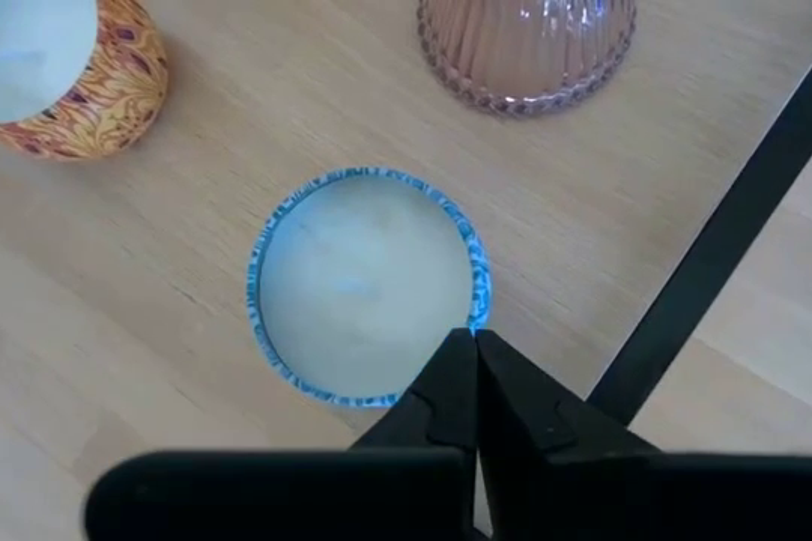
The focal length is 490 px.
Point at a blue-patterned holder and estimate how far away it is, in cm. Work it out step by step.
Pixel: (366, 286)
Opposite edges: (269, 362), (455, 203)
Size in pixels = sqrt((455 - 269)^2 + (362 - 203)^2) = 245 px
Real size: about 6.0 cm
Distance from the camera = focal length * real size / size in pixels = 490 * 6.0 / 245 = 12.0 cm
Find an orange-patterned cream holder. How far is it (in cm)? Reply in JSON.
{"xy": [56, 68], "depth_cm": 13.9}
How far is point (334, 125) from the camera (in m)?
0.163
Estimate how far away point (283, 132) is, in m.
0.164
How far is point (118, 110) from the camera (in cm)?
14.6
